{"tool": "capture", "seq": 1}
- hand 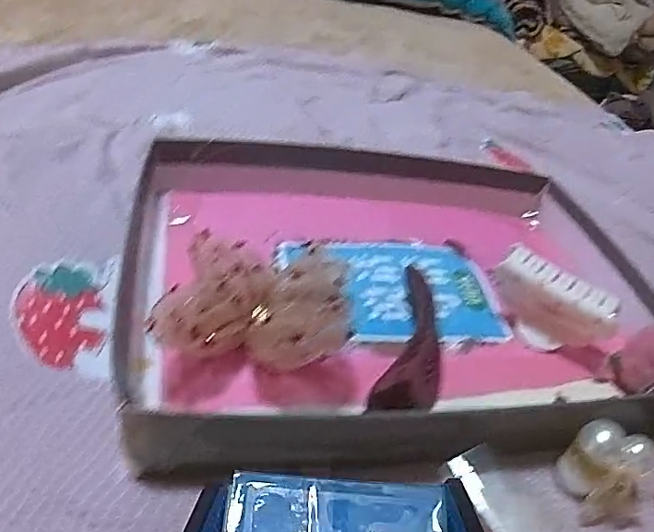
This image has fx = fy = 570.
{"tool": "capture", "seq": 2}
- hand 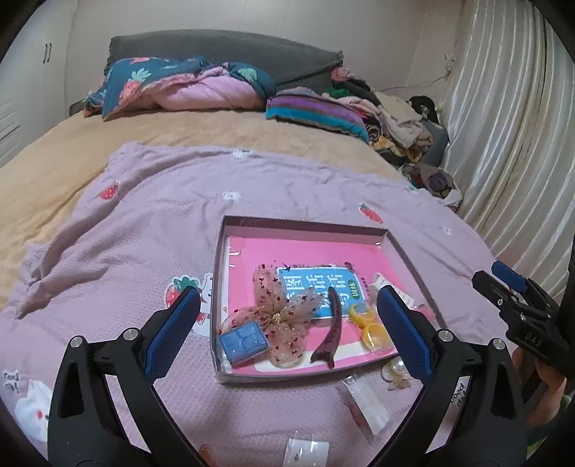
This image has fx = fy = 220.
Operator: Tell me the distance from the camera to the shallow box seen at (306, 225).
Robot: 358 mm.
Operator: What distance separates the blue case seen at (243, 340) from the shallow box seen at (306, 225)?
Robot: About 215 mm apart.
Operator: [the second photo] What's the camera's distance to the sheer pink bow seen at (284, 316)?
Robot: Somewhere near 221 mm.
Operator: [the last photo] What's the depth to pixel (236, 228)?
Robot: It's 334 mm away.
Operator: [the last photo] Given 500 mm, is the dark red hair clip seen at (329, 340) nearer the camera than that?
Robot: yes
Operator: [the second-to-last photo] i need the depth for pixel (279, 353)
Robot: It's 231 mm away.
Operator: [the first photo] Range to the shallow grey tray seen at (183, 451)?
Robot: 192 mm or so.
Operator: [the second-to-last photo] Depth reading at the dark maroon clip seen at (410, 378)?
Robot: Looks like 227 mm.
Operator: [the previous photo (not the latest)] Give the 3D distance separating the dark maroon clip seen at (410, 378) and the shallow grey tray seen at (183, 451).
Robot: Looks like 95 mm.
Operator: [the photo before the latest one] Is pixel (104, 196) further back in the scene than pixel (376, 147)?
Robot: no
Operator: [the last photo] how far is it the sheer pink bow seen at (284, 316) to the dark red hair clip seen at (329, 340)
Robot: Estimated: 55 mm.
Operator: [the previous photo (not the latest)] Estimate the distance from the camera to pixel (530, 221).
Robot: 437 mm from the camera.
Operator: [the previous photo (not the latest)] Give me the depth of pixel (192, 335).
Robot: Approximately 227 mm.
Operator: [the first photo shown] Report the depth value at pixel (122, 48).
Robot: 566 mm, roughly.
